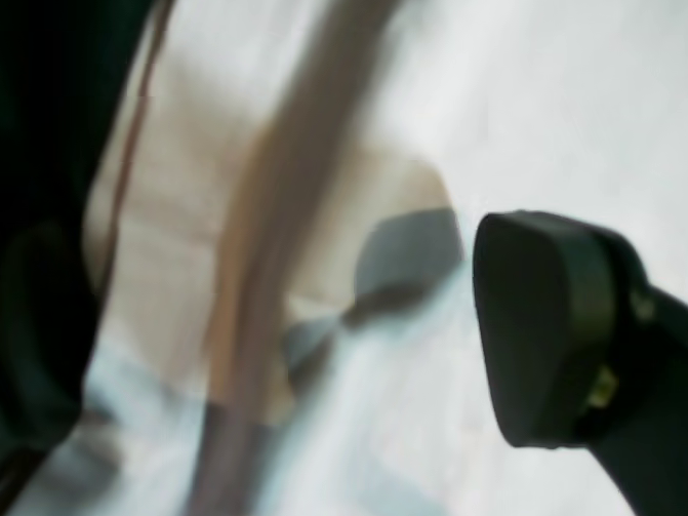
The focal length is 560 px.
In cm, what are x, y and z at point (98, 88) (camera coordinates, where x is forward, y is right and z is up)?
(9.3, -4.2, 2.9)

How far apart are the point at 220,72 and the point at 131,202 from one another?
0.091ft

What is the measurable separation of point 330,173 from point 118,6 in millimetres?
45

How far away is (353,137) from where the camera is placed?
0.100 metres

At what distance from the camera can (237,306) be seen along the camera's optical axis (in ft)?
0.331

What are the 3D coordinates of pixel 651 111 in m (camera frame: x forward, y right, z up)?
(0.135, 0.070, 0.034)

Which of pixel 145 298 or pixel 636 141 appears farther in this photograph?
pixel 636 141

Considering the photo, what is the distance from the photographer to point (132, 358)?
3.82 inches

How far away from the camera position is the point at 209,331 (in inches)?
3.95

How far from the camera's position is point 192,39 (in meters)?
0.095

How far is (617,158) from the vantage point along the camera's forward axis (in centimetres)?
13.5

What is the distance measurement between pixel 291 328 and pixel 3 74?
0.218 ft

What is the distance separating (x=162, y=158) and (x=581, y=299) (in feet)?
0.231

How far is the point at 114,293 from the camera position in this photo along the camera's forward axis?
0.096m

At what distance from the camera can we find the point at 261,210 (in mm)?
101

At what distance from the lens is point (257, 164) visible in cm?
10.0

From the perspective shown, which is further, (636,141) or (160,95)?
(636,141)

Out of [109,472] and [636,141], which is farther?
[636,141]

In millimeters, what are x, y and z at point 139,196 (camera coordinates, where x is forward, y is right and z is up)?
(96, -36, 11)
